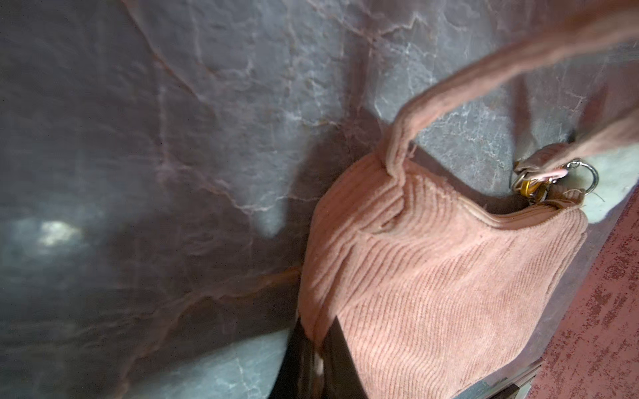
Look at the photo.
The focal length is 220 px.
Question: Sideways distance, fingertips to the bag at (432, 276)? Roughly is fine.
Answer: For the bag at (432, 276): 6 cm to the right.

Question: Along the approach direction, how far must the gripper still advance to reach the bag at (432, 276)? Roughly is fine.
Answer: Approx. 2 cm.

